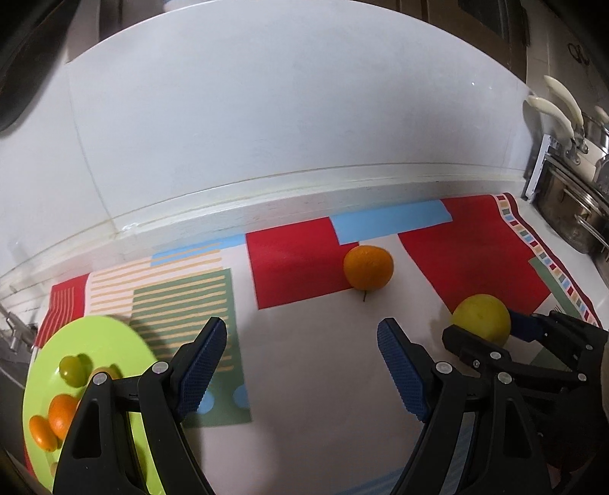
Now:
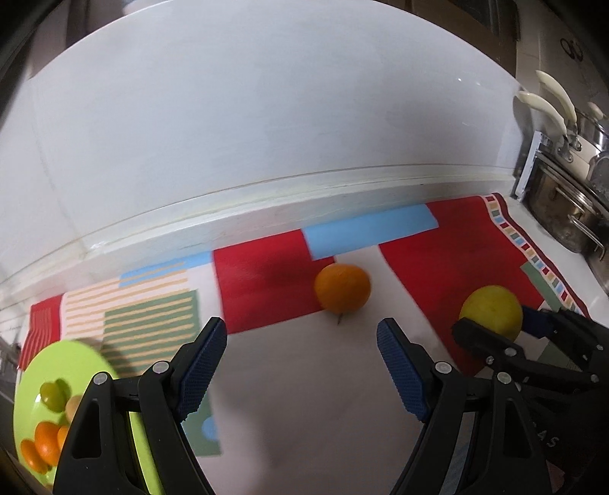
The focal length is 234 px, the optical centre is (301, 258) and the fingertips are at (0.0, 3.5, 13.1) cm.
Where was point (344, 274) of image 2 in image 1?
[369, 255]
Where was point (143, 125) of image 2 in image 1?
[184, 113]
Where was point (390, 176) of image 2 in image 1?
[409, 173]
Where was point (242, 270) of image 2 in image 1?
[274, 251]
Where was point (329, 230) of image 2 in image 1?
[355, 219]
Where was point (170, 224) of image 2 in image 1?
[204, 208]
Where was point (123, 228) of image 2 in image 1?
[156, 210]
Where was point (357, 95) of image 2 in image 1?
[380, 97]
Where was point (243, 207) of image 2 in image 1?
[275, 195]
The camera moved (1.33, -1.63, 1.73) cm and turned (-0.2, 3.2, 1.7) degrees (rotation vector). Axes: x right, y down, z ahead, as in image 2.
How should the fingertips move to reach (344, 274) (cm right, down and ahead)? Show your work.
Same point in image 1: (369, 255)
Lens distortion: small
With the camera's turn undone = (369, 255) rotated by (0.2, -3.2, -1.7) degrees = (355, 252)
Shift in y = 252 − 274 = -22 px
Pixels from centre = 252 − 258 = -6 px
Depth = (focal length × move down − pixels from centre × move ahead) ÷ shift = (234 × (-1.63) − (-6) × 1.73) ÷ (-22) = (-381.42 − (-10.38)) ÷ (-22) = -371.04 ÷ (-22) = 16.9 cm
Right of the camera = (x − centre x) × depth ÷ focal length = (344 − 301) × 16.9 ÷ 234 = 3.1 cm
Down from the camera = (y − centre y) × depth ÷ focal length = (274 − 258) × 16.9 ÷ 234 = 1.2 cm
Offset = (right, down, depth) − fingertips = (3.1, 1.2, 16.9) − (0.0, 3.5, 13.1) = (3.1, -2.3, 3.8) cm
Is that point where the fingertips would close? no
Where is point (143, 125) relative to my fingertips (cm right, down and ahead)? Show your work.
Same point in image 1: (184, 113)
Lens distortion: too large to triangulate
Depth ≈ 13.2 cm
Right of the camera ≈ -12.6 cm
Down from the camera ≈ -10.6 cm
Offset = (right, down, depth) − fingertips = (-12.6, -10.6, 13.2) − (0.0, 3.5, 13.1) = (-12.6, -14.1, 0.1) cm
Is that point where the fingertips would close? no
